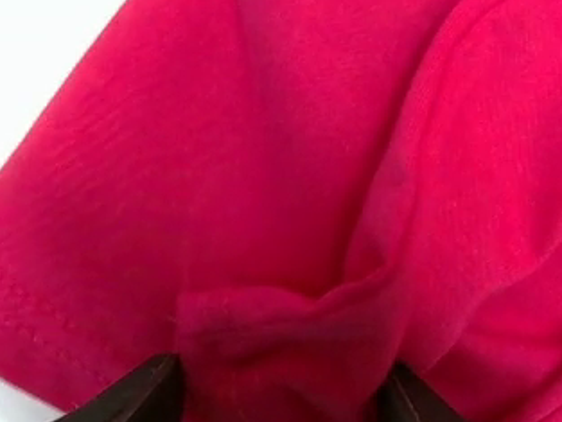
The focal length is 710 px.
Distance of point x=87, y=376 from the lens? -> 14.7 centimeters
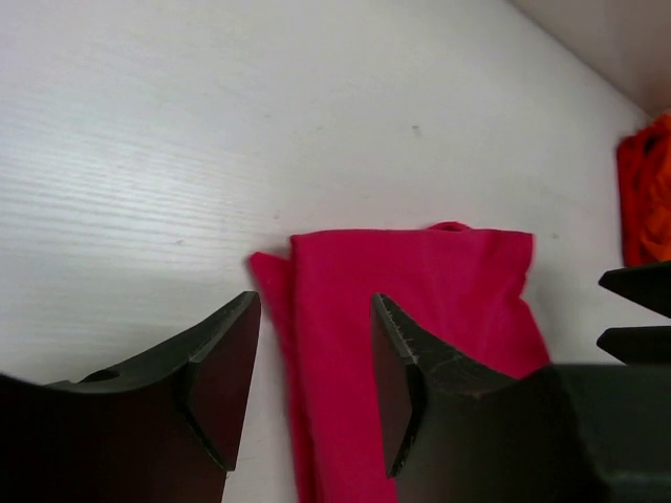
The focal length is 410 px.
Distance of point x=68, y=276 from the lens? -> 18.4 centimeters
